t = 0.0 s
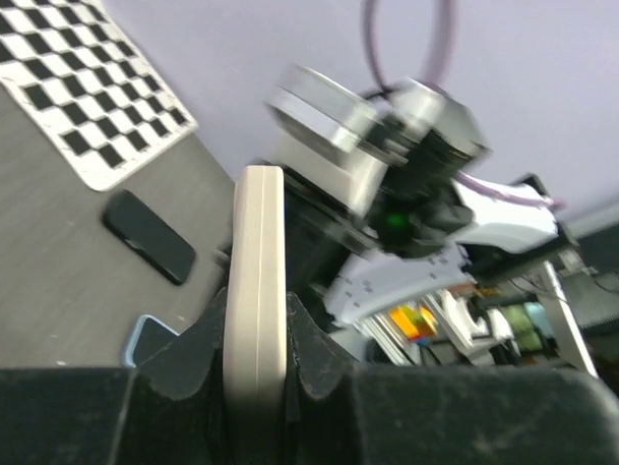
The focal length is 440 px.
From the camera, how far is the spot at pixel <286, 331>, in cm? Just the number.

9.2

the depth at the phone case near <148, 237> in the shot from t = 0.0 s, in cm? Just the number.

59.6

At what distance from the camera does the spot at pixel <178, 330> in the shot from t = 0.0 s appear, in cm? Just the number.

58.3

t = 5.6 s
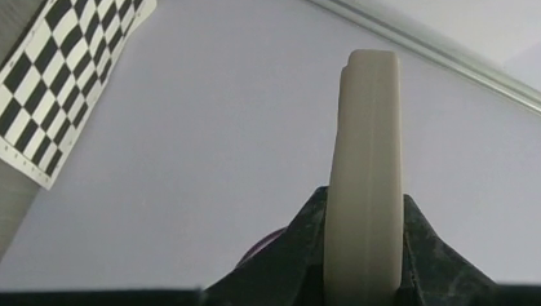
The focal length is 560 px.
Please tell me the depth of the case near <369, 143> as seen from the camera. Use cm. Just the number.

10.9

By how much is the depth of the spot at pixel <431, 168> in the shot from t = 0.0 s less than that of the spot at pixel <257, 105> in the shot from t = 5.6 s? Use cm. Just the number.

65.6

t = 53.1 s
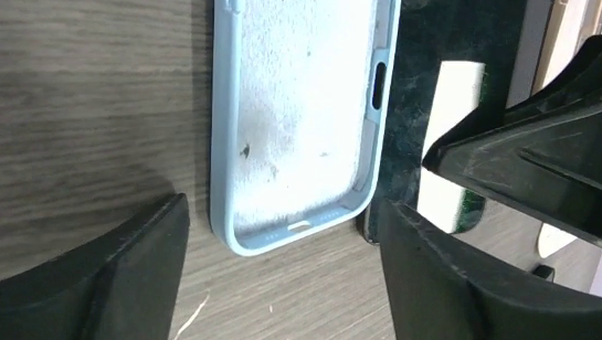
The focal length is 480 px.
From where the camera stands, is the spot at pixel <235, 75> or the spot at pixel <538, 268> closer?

spot at pixel <235, 75>

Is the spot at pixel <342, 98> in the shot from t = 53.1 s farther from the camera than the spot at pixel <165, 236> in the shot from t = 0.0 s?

no

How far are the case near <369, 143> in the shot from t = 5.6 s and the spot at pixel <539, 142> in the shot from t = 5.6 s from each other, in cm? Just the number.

99.2

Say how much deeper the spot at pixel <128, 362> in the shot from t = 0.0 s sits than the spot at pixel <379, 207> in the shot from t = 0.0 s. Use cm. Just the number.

15.8

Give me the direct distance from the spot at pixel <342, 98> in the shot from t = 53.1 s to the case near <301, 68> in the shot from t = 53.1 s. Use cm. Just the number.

2.6

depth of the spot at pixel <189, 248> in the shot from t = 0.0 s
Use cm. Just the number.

65.9

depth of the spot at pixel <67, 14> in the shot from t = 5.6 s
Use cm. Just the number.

63.5

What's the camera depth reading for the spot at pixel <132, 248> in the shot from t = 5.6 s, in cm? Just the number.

87.5

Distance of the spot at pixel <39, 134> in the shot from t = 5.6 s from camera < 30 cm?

no

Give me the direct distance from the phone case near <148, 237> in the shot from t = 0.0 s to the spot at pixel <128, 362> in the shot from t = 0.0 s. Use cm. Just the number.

18.1

